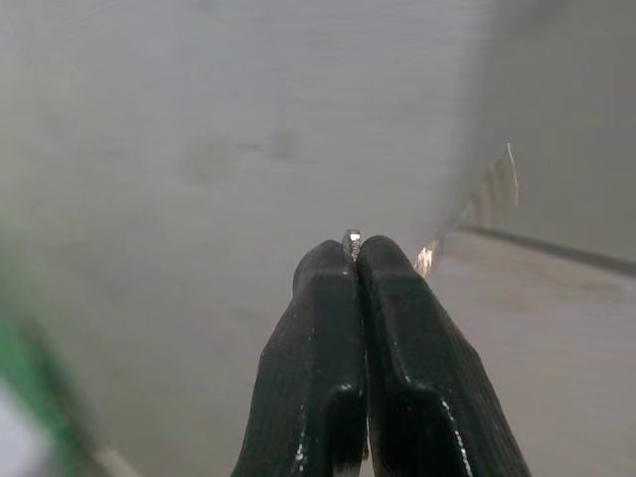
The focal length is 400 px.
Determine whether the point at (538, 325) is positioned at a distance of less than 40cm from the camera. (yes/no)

Yes

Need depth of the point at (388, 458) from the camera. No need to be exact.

Its depth is about 6cm.

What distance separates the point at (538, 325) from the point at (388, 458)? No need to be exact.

roughly 21cm

